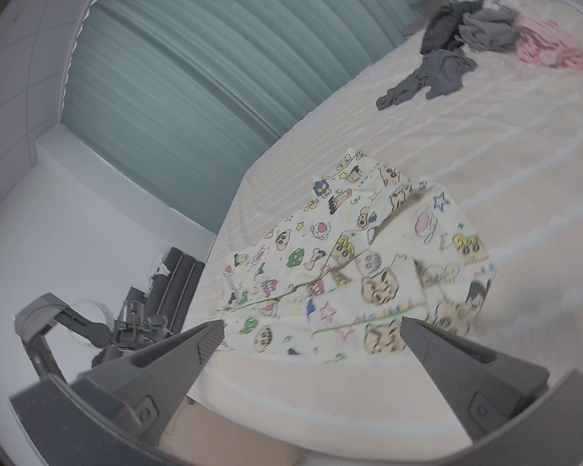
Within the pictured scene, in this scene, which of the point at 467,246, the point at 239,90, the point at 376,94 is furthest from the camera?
the point at 239,90

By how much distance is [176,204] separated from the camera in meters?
2.223

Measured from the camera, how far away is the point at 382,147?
37.1 cm

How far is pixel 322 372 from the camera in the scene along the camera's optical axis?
0.215 metres

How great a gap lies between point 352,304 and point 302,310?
0.293ft

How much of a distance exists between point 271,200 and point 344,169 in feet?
1.111

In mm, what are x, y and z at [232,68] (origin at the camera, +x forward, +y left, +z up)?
(1117, 475, 1243)

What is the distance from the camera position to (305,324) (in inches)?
10.45

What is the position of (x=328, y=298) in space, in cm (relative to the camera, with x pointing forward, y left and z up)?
(24.6, -5.0, -8.9)

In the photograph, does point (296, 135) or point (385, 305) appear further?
point (296, 135)

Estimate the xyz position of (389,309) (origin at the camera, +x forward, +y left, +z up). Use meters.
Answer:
(0.187, -0.109, -0.087)

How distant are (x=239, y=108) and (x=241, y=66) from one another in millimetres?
339

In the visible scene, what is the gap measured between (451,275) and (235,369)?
420 millimetres

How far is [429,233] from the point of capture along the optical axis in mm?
209

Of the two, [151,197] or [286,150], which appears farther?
[151,197]

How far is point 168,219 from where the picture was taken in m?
2.186

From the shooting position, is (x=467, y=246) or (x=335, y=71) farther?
(x=335, y=71)

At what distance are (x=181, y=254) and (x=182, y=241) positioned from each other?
16.2cm

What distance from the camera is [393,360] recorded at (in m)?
0.164

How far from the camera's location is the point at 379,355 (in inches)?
6.99

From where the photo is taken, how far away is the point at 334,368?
0.208 m

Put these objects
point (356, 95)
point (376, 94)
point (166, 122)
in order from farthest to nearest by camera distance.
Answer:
point (166, 122)
point (356, 95)
point (376, 94)

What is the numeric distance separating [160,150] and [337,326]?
7.348 feet
